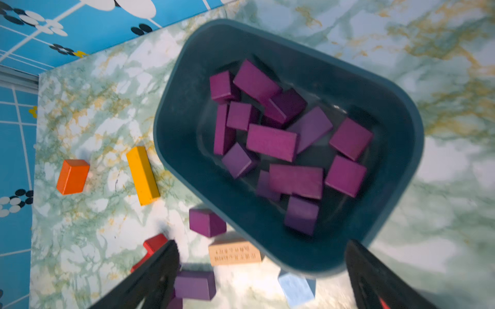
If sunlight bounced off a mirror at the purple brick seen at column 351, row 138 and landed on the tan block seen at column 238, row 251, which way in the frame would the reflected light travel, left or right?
left
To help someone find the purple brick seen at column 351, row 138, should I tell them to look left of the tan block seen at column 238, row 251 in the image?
no
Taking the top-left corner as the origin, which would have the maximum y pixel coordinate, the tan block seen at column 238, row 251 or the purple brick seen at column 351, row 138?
the tan block
